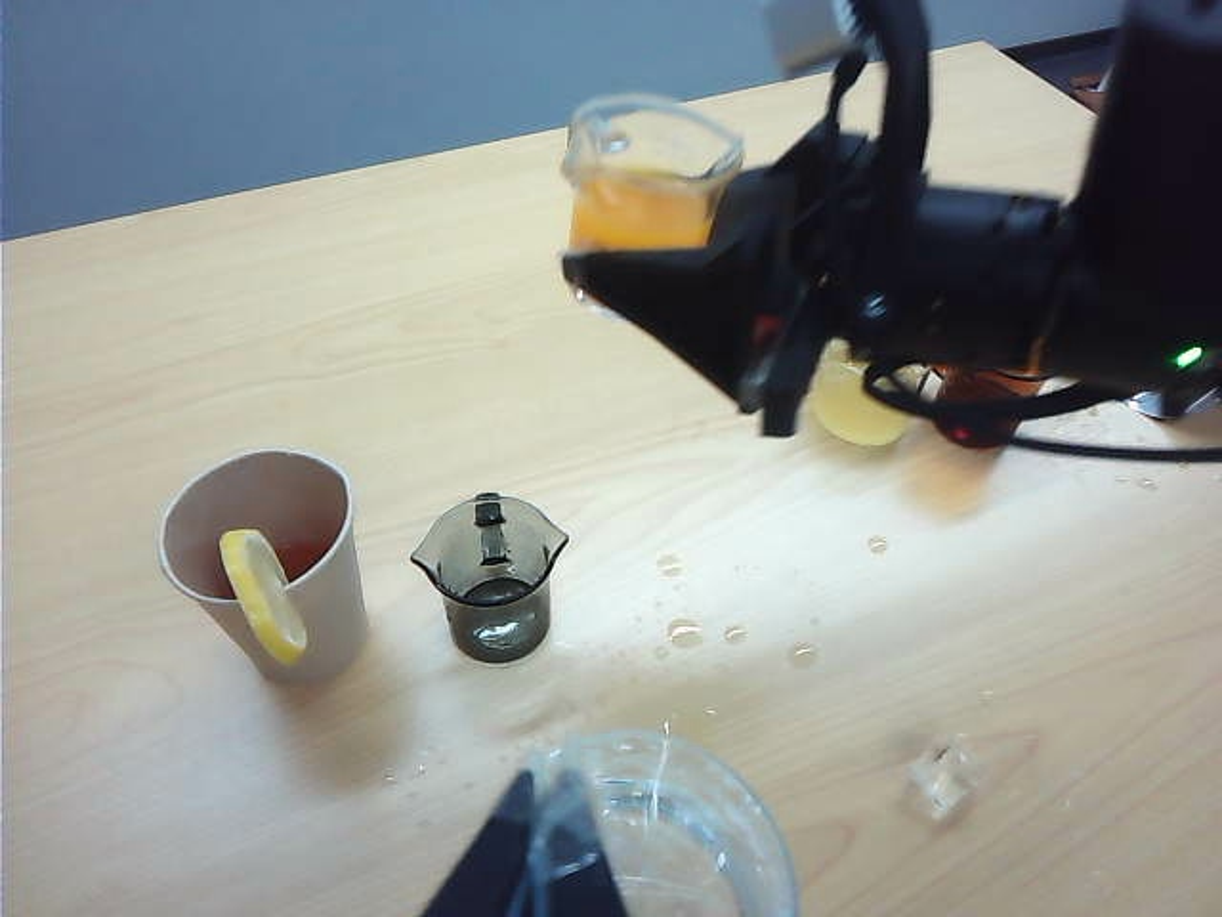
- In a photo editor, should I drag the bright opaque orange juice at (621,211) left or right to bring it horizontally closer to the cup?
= left
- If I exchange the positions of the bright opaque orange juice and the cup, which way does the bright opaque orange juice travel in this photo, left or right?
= left
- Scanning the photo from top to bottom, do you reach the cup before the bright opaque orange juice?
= no
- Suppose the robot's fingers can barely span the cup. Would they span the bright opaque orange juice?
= yes
